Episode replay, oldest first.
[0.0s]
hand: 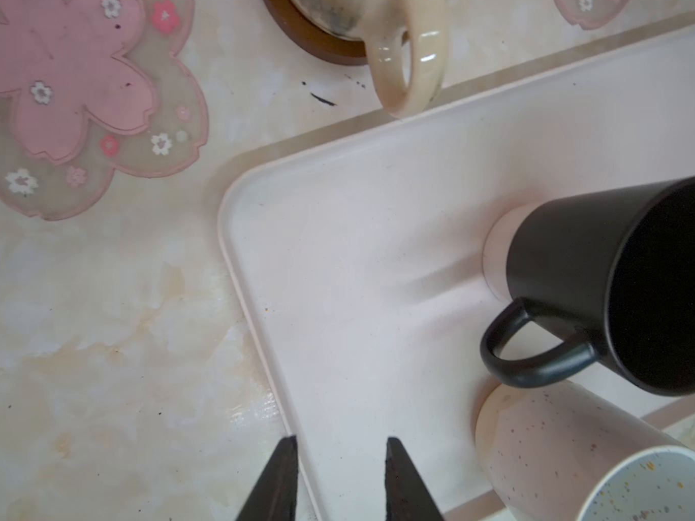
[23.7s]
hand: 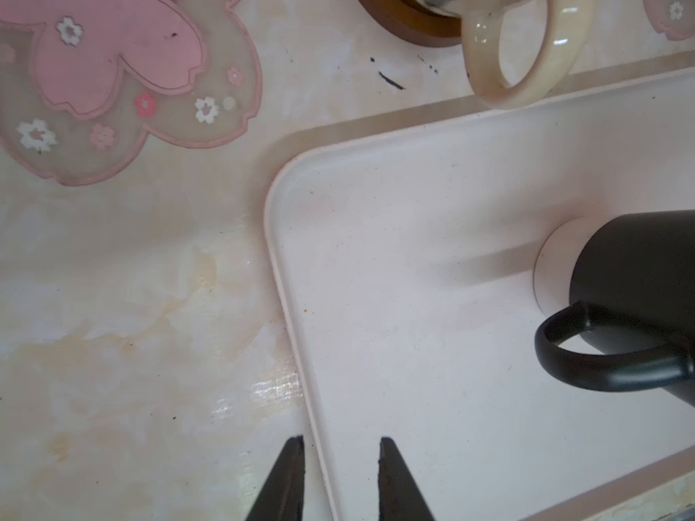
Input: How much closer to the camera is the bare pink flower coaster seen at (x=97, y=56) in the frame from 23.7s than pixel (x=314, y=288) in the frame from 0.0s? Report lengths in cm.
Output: 6.6 centimetres
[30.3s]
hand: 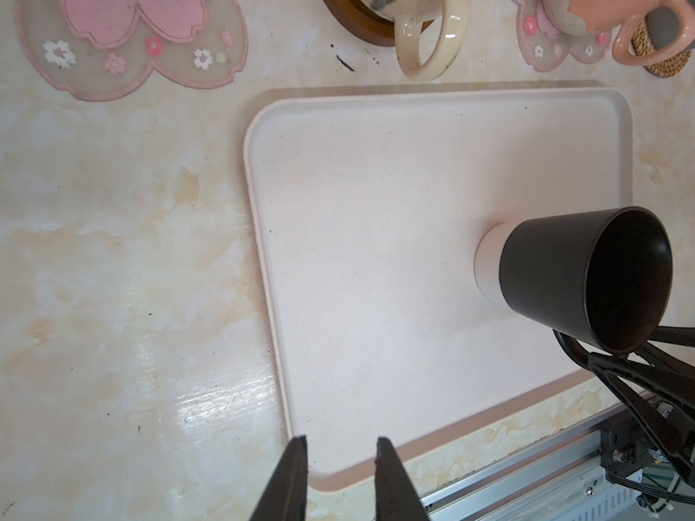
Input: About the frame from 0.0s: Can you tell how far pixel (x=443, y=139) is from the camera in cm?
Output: 22.0 centimetres
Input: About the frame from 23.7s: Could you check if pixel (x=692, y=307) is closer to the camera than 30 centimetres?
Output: Yes
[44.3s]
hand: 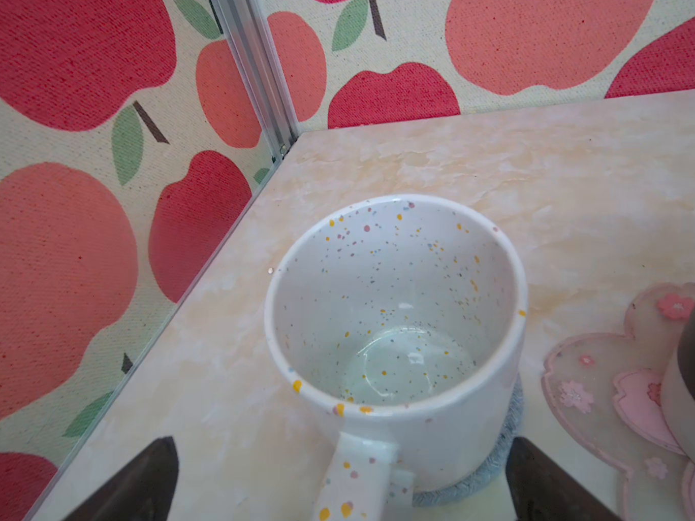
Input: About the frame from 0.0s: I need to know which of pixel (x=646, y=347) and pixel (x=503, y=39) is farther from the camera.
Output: Pixel (x=503, y=39)
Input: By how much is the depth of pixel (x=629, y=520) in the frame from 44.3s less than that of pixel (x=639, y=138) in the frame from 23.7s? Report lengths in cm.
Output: 7.9 centimetres
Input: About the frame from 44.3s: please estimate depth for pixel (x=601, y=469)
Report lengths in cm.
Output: 15.2 centimetres
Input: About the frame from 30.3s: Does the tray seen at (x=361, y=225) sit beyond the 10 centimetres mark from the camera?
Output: Yes
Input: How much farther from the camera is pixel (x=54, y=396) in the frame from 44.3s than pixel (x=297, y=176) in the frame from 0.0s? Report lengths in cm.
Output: 5.4 centimetres
